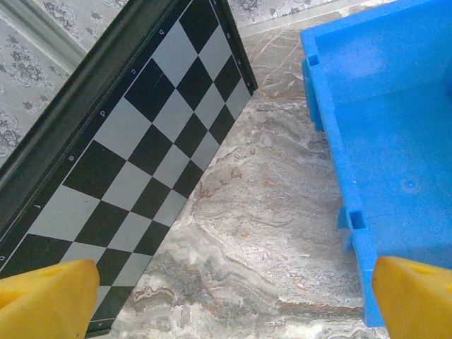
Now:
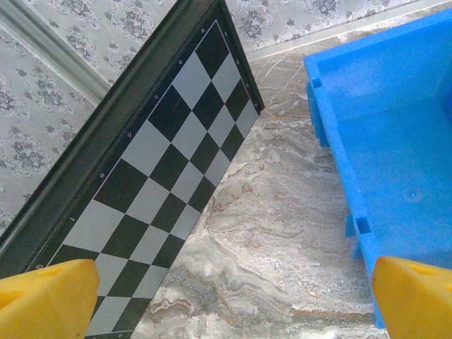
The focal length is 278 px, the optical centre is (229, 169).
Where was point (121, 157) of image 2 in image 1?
[94, 139]
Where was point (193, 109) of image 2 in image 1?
[178, 87]
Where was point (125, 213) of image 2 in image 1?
[100, 199]
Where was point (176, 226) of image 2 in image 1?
[159, 212]
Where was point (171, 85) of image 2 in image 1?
[151, 58]
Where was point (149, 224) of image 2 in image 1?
[129, 211]
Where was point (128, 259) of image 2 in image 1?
[106, 247]
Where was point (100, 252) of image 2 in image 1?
[73, 241]
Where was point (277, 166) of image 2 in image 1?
[269, 151]
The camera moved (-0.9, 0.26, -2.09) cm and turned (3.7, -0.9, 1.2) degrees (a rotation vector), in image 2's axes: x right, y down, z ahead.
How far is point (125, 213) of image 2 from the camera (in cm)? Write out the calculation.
Same point in image 1: (100, 199)
Lens distortion: small
With the camera's turn undone = (100, 199) rotated by (-3.7, 0.9, -1.2) degrees = (105, 220)
Parallax in x = 105 - 125 = -20 px
Pixels from centre = 105 - 229 = -124 px
Depth = (focal length * move right - pixels from centre * move ahead) / parallax = (278 * (-0.9) - (-124) * (-2.09)) / (-20) = (-250.2 - 259.16) / (-20) = -509.36 / (-20) = 25.5 cm
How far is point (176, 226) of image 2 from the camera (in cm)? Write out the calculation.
Same point in image 1: (159, 212)
Lens distortion: small
With the camera's turn undone = (159, 212) rotated by (-3.7, 0.9, -1.2) degrees = (164, 232)
Parallax in x = 164 - 176 = -12 px
Pixels from centre = 164 - 229 = -65 px
Depth = (focal length * move right - pixels from centre * move ahead) / parallax = (278 * (-0.9) - (-65) * (-2.09)) / (-12) = (-250.2 - 135.85) / (-12) = -386.05 / (-12) = 32.2 cm
